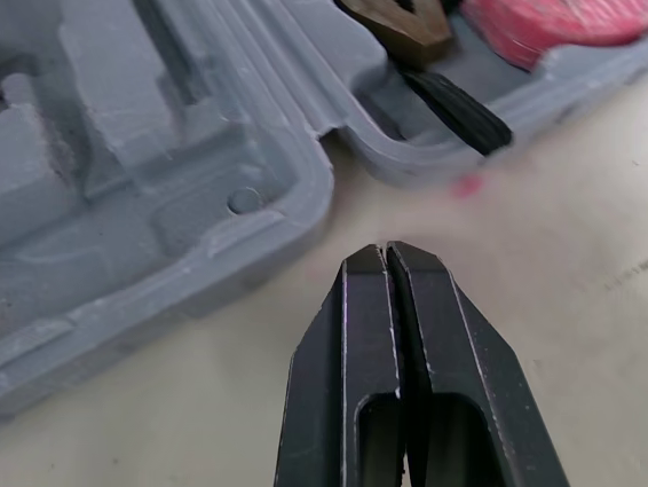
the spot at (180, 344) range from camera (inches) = 4.3
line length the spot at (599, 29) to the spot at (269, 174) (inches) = 3.3
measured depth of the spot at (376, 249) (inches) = 3.8
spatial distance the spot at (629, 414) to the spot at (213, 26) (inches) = 5.3
